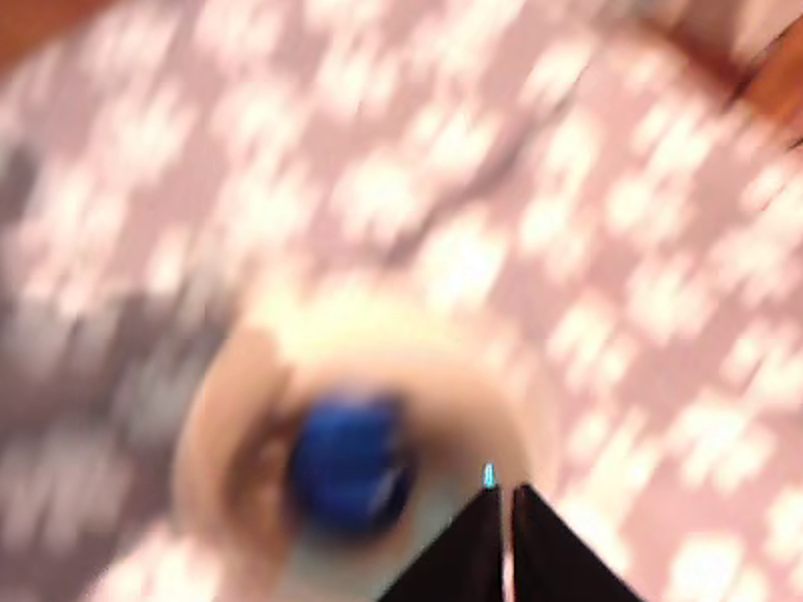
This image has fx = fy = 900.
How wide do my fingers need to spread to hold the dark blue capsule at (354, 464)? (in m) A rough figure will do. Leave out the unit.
0.03

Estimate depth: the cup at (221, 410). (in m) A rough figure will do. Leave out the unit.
0.21

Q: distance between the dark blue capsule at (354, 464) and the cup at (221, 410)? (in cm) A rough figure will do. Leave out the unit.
4

